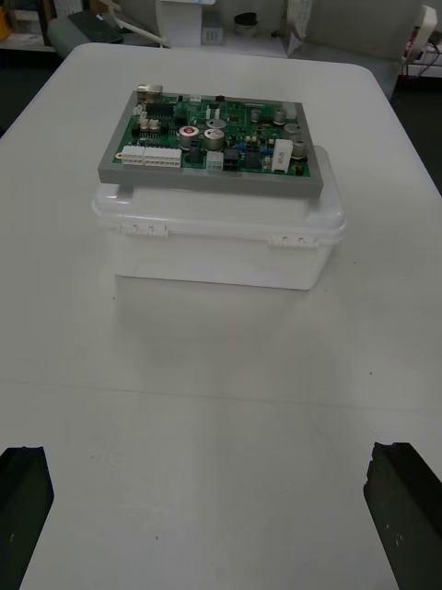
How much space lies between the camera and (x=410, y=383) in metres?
0.363

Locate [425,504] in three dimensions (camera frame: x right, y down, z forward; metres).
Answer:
(0.047, 0.048, 0.081)

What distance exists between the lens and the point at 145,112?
369 millimetres

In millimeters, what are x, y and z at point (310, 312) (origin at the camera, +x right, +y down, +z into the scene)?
(106, 21, 413)

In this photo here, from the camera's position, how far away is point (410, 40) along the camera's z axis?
5.274ft

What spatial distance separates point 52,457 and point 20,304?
17.6 centimetres

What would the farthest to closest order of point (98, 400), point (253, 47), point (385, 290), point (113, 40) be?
1. point (253, 47)
2. point (113, 40)
3. point (385, 290)
4. point (98, 400)

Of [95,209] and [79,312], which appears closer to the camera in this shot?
[95,209]

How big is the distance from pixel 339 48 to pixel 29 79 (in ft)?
6.155

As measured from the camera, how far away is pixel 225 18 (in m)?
2.298

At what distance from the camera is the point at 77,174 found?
21.84 inches

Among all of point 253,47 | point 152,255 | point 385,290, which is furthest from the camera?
point 253,47

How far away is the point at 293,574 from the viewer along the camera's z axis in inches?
10.28

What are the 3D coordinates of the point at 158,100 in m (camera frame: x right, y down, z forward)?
(-0.063, -0.206, 0.384)

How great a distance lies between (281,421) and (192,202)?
21.7 cm

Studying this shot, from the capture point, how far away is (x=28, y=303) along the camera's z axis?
0.398 metres

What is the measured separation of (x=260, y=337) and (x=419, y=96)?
288.6cm

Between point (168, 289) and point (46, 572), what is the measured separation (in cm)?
27.2

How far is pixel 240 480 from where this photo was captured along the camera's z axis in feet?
0.980

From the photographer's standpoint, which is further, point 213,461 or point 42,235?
point 42,235

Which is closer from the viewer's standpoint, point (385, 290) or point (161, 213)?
point (161, 213)

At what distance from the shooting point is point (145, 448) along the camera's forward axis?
1.020ft

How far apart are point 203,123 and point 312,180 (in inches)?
5.04
